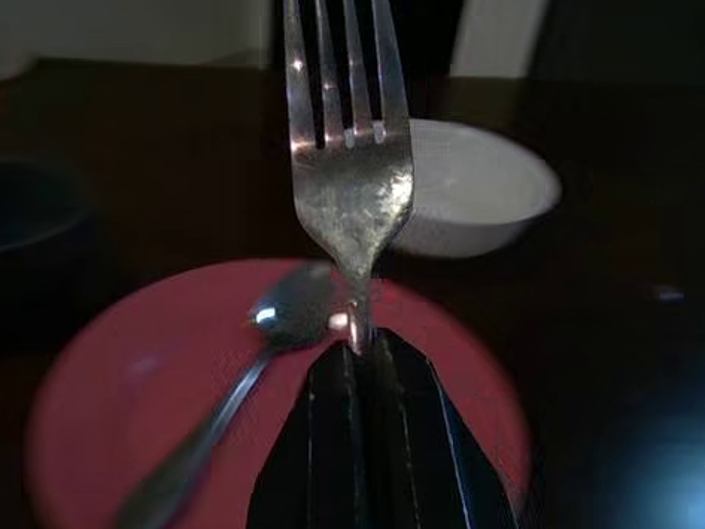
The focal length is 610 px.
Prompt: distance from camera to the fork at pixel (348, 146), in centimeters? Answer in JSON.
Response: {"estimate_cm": 12.3}

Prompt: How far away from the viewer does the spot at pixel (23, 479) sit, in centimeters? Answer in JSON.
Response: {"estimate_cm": 22.2}

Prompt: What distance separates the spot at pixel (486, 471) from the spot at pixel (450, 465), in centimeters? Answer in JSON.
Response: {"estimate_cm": 0.5}

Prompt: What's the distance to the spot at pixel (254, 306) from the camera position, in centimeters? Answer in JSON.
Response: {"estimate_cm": 30.4}

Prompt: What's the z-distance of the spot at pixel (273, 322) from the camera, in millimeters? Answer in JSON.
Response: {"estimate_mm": 297}

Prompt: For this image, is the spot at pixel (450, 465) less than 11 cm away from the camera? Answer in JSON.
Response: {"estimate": true}

